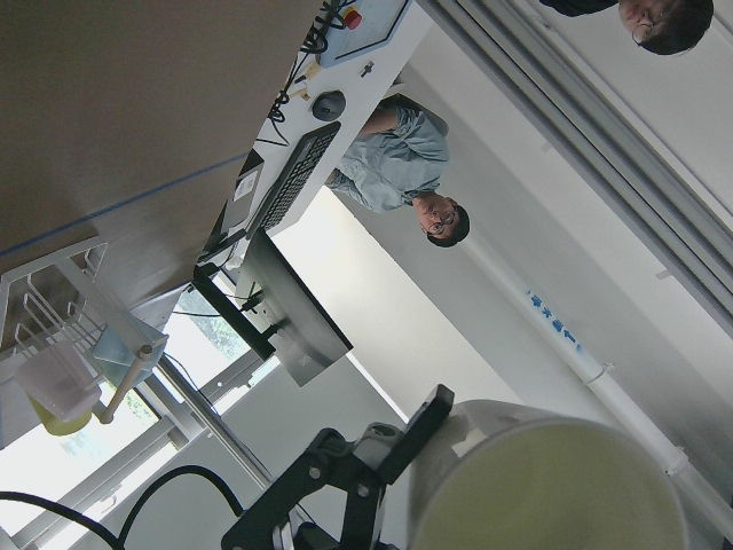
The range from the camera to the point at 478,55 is 54.0 centimetres.
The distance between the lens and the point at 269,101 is 75.1 centimetres.
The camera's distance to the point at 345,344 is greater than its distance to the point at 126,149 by 48.0 centimetres.
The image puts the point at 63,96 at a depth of 46.3 centimetres.
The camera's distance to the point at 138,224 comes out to 76.1 centimetres.
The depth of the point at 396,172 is 210.3 centimetres.
